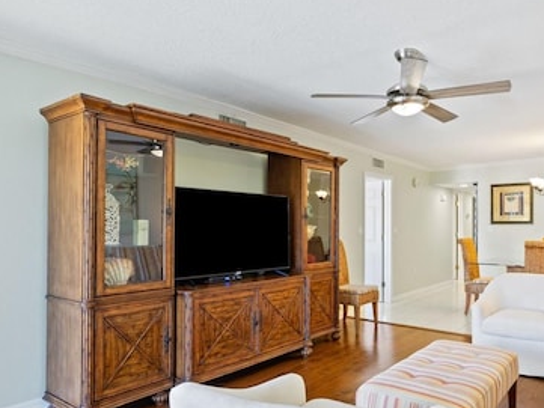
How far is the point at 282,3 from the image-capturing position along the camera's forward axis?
90.1 inches

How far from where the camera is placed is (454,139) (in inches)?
200

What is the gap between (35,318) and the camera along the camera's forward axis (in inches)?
123

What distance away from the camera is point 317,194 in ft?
14.5

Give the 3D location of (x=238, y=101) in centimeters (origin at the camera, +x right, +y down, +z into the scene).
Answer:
(-26, -94, 410)

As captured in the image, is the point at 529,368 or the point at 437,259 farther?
the point at 437,259

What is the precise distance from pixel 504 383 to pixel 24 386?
301cm

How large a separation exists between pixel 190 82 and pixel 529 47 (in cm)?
255

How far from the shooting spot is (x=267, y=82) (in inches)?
138

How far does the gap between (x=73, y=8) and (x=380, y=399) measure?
2.60m

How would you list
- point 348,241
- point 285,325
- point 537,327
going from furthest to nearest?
point 348,241 > point 285,325 > point 537,327

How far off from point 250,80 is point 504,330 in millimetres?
2838

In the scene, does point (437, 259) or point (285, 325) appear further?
point (437, 259)

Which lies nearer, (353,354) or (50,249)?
(50,249)

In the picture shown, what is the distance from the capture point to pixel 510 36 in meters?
2.37

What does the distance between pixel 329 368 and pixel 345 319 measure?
5.47 ft

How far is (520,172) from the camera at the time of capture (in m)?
6.40

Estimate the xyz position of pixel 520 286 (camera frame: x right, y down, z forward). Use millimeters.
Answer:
(2212, 736, 3370)

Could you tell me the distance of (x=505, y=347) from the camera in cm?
306

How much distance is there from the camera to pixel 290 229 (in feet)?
14.0

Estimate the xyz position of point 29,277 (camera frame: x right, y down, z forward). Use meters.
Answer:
(-1.54, 0.50, 3.12)

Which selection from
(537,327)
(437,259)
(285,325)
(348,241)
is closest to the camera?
(537,327)

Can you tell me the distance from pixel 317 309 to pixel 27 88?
9.43 ft
